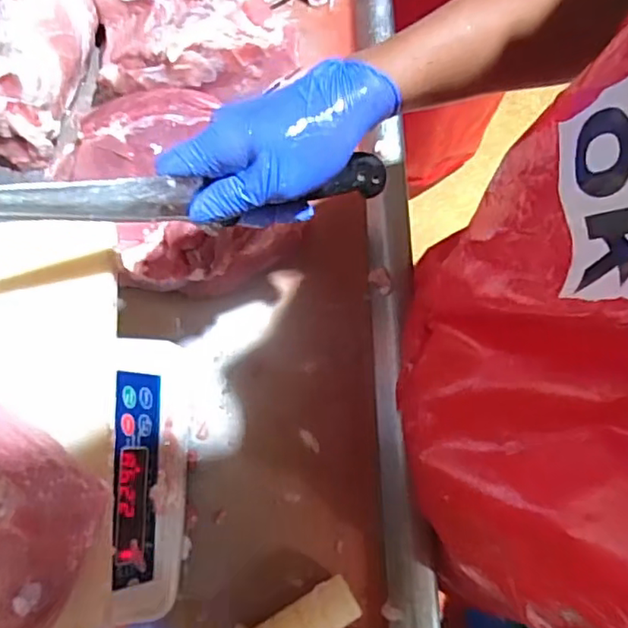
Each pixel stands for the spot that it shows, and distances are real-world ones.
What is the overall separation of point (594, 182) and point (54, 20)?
0.54m

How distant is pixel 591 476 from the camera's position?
0.840 ft

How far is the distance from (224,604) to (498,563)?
0.30 meters

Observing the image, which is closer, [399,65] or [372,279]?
[399,65]

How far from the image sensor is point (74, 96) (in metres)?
0.65

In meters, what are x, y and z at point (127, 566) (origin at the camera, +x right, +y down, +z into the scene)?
(-0.146, 0.196, 0.480)

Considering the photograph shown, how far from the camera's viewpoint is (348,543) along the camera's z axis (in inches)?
22.55

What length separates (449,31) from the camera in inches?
14.11

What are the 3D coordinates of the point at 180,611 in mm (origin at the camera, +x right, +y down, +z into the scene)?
(-120, 263, 553)

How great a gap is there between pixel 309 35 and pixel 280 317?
346 millimetres

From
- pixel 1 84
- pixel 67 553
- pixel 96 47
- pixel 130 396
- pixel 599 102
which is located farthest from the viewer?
pixel 96 47

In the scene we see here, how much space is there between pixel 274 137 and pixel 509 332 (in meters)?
0.17

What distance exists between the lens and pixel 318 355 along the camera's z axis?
23.90 inches

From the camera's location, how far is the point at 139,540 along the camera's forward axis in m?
0.49

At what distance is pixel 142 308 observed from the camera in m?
0.60

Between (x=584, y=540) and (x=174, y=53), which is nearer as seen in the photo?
(x=584, y=540)

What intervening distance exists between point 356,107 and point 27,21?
396 millimetres

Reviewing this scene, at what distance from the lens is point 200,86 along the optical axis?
608 millimetres

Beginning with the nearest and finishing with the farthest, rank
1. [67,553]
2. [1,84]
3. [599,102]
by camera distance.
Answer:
[599,102]
[67,553]
[1,84]

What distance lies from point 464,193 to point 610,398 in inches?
54.49

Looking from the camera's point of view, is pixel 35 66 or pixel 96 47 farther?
pixel 96 47

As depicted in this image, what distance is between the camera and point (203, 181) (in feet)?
1.20

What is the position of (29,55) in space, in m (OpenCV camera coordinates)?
(-0.273, -0.249, 0.552)
